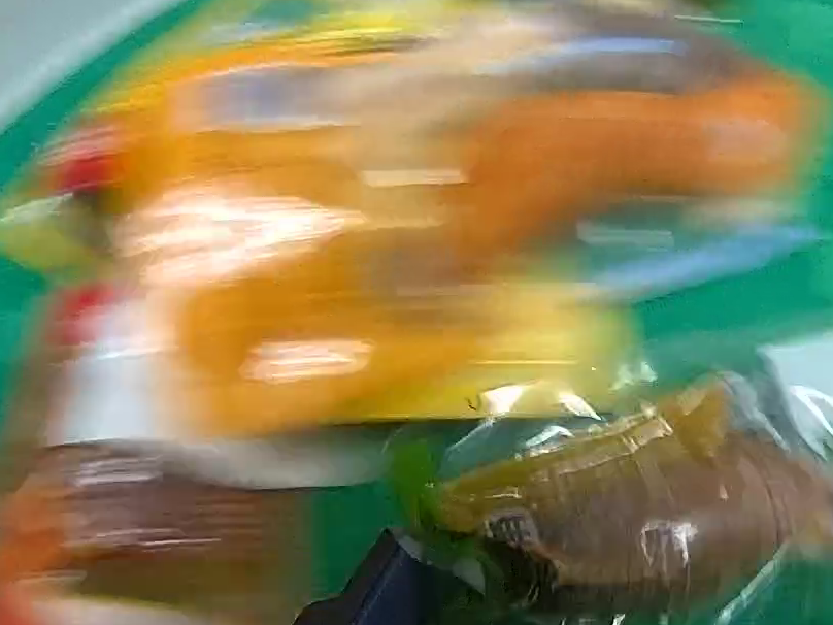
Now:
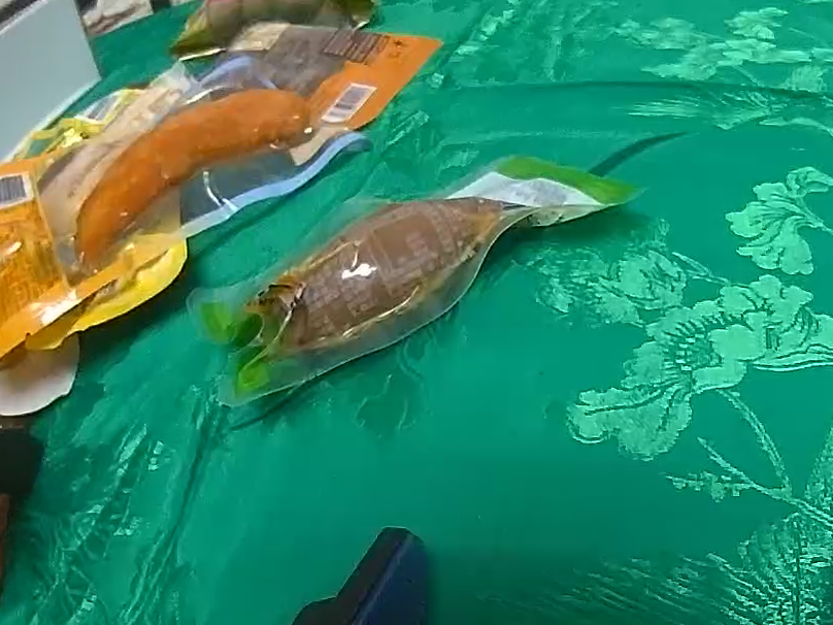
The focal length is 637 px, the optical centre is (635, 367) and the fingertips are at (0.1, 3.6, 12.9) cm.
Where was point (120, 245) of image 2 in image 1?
[491, 285]
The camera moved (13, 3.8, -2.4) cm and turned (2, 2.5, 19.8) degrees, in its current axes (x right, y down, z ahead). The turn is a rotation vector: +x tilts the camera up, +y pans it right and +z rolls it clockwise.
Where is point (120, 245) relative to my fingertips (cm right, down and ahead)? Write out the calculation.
Match in image 1: (491, 285)
Lens distortion: too large to triangulate
Depth ≈ 14.9 cm
Right of the camera ≈ -16.2 cm
Down from the camera ≈ -3.8 cm
Offset = (right, down, depth) − fingertips = (-16.2, -3.8, 14.9) − (0.1, 3.6, 12.9) = (-16.3, -7.4, 2.0) cm
If I closed now, would that point be between the fingertips? no
